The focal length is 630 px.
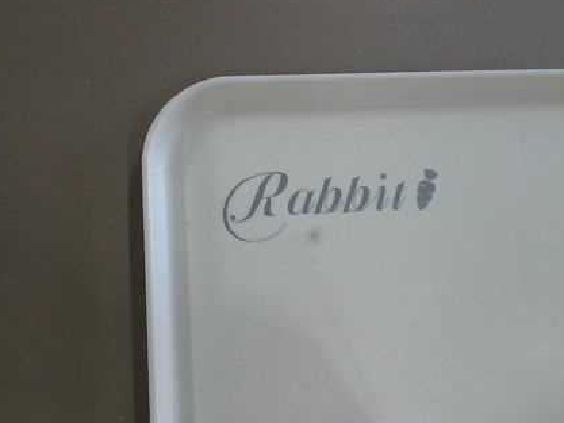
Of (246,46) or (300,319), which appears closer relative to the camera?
(300,319)

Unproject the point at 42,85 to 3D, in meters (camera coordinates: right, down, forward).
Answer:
(-0.094, -0.049, 0.246)

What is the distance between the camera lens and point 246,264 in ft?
0.791

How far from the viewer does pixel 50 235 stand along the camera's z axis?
235 mm

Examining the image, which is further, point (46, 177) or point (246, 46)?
point (246, 46)

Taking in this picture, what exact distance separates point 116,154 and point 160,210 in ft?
0.097

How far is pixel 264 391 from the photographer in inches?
9.16

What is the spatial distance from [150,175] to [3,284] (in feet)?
0.221

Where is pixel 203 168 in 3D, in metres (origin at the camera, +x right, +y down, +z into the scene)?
(-0.031, -0.017, 0.246)

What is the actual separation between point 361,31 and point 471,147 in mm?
67

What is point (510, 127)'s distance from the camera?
0.877ft

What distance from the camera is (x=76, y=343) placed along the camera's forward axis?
8.99 inches

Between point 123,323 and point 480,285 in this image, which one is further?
point 480,285

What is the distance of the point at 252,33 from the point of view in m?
0.262

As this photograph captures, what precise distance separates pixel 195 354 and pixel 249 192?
0.065 m

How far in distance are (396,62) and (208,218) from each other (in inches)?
4.10

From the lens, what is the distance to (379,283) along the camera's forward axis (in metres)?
0.247

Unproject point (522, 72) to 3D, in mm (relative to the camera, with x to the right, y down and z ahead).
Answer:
(100, -58, 265)

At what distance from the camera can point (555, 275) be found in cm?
25.7

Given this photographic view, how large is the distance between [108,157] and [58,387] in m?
0.088

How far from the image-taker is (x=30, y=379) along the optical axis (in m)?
0.224
